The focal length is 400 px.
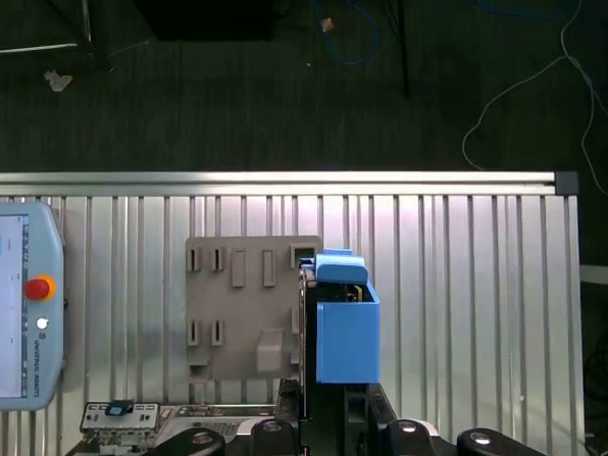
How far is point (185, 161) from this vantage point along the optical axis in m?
1.46

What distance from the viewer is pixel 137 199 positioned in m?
0.63

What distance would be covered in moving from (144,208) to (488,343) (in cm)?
57.9

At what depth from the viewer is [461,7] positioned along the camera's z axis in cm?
152.0

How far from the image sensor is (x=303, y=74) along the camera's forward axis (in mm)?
1488

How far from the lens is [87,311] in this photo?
0.62 meters

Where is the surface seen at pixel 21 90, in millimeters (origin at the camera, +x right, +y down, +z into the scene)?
(-1025, -501, 1459)

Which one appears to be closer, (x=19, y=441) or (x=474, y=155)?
(x=19, y=441)

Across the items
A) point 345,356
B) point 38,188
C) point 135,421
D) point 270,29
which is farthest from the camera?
point 270,29

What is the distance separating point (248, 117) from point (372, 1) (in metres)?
0.65

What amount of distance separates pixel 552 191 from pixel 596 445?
1.40m

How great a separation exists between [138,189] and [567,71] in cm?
164.9

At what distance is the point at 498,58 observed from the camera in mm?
1517

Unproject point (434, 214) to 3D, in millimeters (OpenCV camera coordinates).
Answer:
(206, -21, 638)

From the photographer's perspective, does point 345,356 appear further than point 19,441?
No

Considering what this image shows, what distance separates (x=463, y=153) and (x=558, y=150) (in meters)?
0.37

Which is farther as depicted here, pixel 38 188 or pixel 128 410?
pixel 38 188

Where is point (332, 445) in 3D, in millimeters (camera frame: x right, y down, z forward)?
(9, 69, 127)

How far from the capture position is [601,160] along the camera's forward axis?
4.973 ft

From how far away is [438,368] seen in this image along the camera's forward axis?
0.63 metres

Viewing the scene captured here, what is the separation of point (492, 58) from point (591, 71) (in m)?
0.40

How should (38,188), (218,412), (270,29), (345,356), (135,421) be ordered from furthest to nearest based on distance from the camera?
(270,29), (38,188), (218,412), (135,421), (345,356)

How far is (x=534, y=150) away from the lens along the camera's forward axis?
4.942ft
